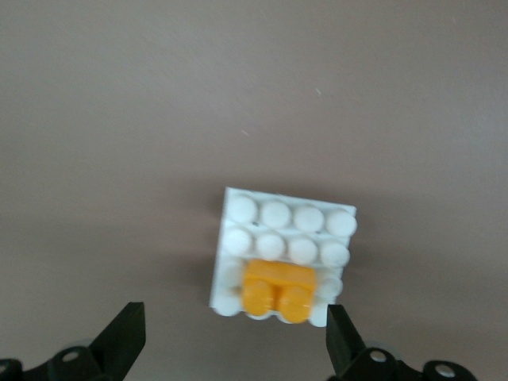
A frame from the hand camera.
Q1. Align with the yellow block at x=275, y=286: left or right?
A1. right

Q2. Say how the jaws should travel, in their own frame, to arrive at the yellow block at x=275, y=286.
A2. right 2.7cm; down 3.0cm; forward 10.9cm

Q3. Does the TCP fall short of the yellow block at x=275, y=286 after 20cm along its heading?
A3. nope

